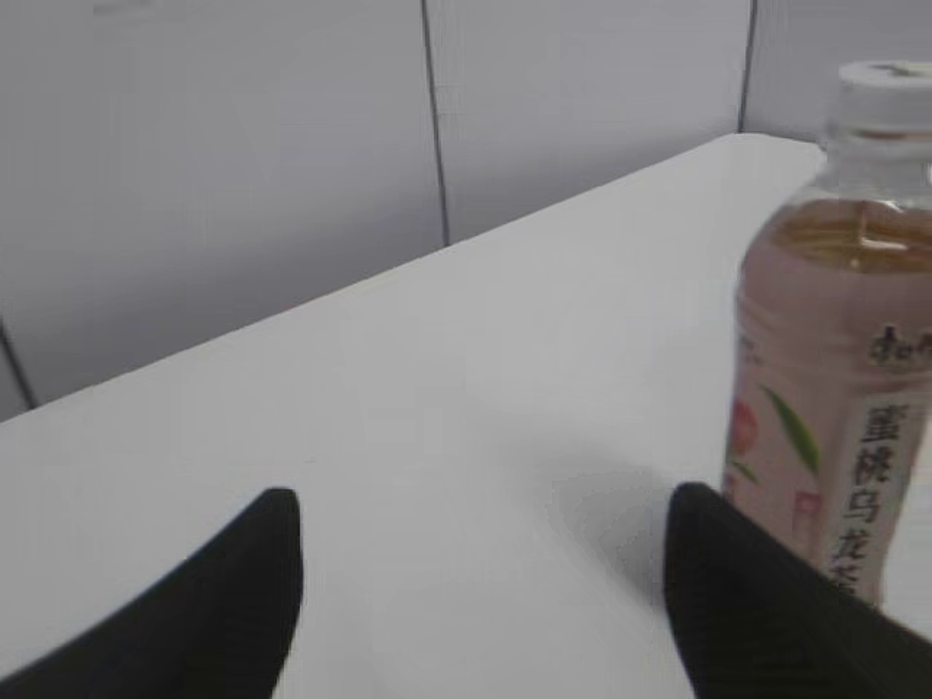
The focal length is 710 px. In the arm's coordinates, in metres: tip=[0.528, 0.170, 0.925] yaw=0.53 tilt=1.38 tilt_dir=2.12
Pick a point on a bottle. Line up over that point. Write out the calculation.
Bottle: at (838, 380)
Going straight down, the gripper lands: below the image
Error right in the image ≈ 0.101 m
Error up in the image ≈ 0.086 m
Image right, in the arm's axes = (cos(yaw), sin(yaw)) = (cos(0.53), sin(0.53)) = (0.863, 0.506)
Image up, in the arm's axes = (-sin(yaw), cos(yaw)) = (-0.506, 0.863)
Move = error right × image right + error up × image up = 0.101 × (0.863, 0.506) + 0.086 × (-0.506, 0.863) = (0.044, 0.125) m
Goal = tip + move = (0.528, 0.170) + (0.044, 0.125) = (0.572, 0.295) m
Length of the move = √(0.044² + 0.125²) = 0.133 m
Lined up before the move (within 0.02 m)? 0.133 ≥ 0.02, so no
